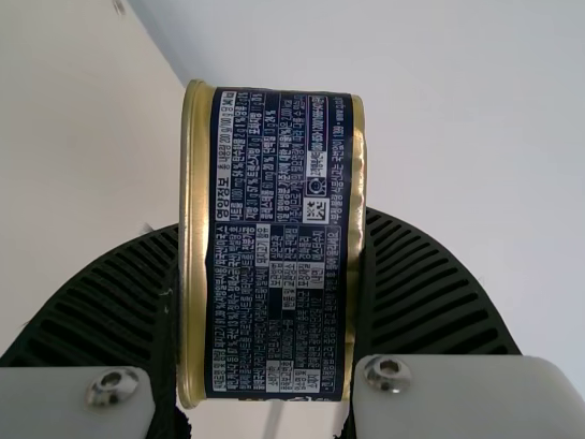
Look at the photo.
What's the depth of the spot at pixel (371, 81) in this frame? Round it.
It's about 58 cm away.
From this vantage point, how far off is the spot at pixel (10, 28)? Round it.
Depth: 38 cm.
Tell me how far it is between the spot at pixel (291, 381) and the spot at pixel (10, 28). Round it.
Roughly 43 cm in a straight line.
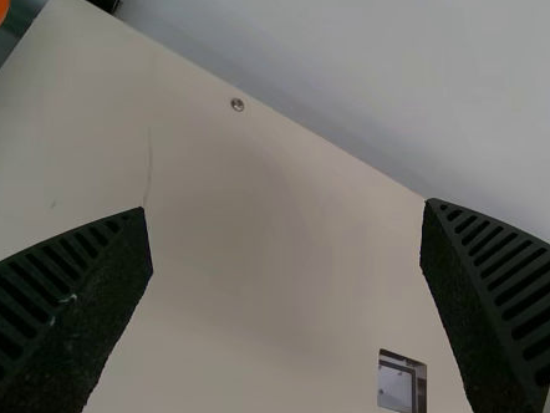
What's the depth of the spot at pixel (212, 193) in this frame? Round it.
It's about 41 cm away.
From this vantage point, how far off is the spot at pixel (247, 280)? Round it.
Depth: 40 cm.
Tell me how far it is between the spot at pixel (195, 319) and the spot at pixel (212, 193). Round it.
Roughly 11 cm in a straight line.
